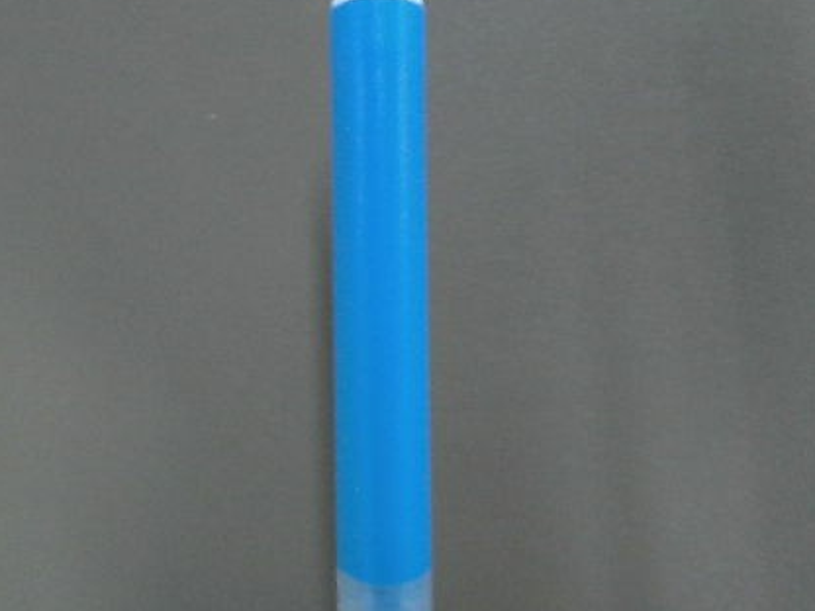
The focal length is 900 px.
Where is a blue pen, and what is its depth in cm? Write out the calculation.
Position in the image: (377, 10)
Edges: (336, 329), (428, 328)
Size in the image = sqrt((428 - 336)**2 + (329 - 328)**2) = 92 px
Real size ~ 1.5 cm
Distance from the camera = focal length * real size / size in the image = 900 * 1.5 / 92 = 14.7 cm
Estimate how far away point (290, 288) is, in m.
0.215
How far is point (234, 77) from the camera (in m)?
0.217
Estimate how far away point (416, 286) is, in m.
0.143
